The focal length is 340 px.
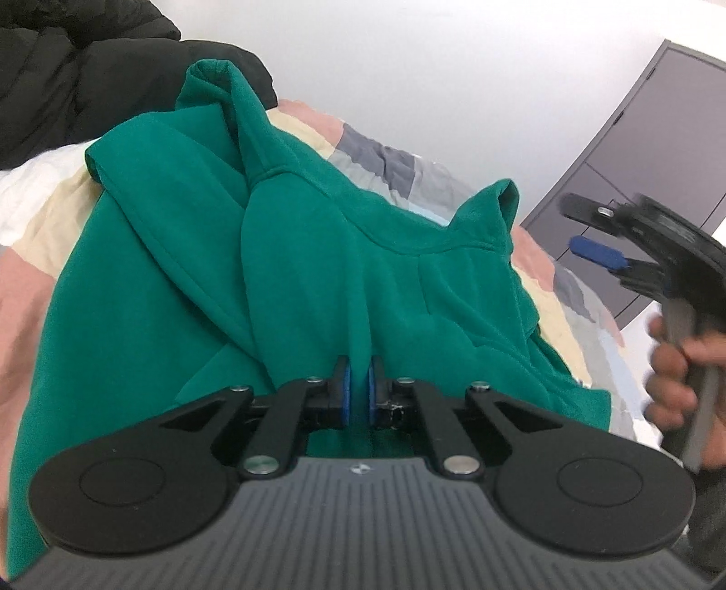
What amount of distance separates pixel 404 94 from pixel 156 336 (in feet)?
5.418

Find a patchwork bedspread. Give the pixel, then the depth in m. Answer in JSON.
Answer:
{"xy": [377, 159], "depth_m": 0.586}

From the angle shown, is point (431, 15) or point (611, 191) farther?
point (611, 191)

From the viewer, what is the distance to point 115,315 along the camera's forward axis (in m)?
0.154

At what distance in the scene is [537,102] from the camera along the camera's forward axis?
1.458m

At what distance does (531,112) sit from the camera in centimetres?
150.1

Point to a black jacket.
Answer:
[68, 77]

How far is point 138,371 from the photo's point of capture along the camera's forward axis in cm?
15.2

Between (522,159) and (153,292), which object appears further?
(522,159)

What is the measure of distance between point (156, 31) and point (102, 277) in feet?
2.048

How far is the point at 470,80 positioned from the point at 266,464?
1.796m

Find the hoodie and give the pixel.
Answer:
(318, 282)

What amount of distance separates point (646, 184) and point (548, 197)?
698 mm

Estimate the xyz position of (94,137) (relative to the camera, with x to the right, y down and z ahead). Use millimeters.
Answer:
(-301, -164, 265)

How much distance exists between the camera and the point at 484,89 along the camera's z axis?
1.438 meters

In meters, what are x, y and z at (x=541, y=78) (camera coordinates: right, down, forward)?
(0.934, -1.077, 1.360)

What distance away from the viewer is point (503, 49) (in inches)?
50.44

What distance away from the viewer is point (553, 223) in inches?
68.62

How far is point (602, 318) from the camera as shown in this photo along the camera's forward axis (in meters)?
0.789

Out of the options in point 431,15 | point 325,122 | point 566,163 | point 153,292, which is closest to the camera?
point 153,292
